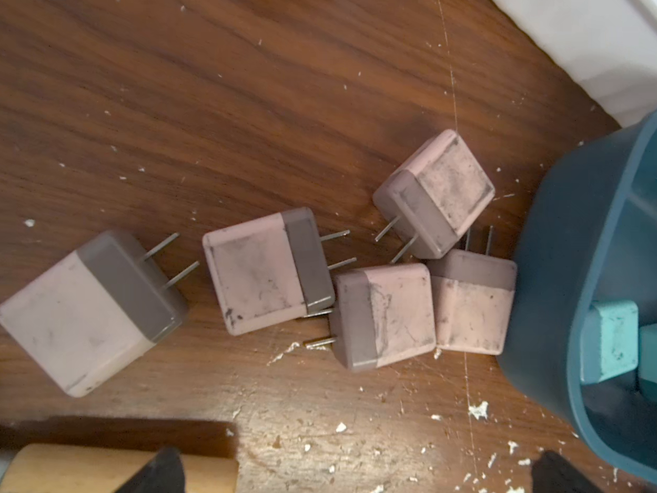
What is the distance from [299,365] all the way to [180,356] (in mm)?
53

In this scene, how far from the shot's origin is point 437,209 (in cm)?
16.0

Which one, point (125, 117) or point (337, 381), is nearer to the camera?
point (125, 117)

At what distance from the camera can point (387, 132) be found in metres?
0.181

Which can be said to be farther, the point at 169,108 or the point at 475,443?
the point at 475,443

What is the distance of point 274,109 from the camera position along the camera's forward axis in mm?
167

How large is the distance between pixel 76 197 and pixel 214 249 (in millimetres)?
62

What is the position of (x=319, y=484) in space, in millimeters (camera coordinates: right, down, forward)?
(-4, 111, 177)

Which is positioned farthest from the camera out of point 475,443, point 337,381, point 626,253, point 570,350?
point 626,253

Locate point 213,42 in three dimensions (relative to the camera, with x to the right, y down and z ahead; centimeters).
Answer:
(-5.0, -8.3, 16.0)

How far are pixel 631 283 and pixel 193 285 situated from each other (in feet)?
0.885

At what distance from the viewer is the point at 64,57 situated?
14.7 centimetres

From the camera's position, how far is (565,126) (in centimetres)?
20.9

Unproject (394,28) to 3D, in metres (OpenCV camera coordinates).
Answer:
(0.034, -0.104, 0.180)

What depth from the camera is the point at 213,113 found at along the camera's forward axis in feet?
0.527

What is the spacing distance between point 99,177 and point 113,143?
14 millimetres

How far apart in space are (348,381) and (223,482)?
67 mm

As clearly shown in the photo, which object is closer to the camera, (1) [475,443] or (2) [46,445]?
(2) [46,445]

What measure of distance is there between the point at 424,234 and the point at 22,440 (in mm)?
181

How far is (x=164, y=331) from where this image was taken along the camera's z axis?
5.36 inches

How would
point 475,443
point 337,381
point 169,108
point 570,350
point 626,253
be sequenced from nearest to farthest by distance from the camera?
point 570,350
point 169,108
point 337,381
point 475,443
point 626,253

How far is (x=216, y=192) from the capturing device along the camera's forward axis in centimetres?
16.2

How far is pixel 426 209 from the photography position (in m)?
0.158
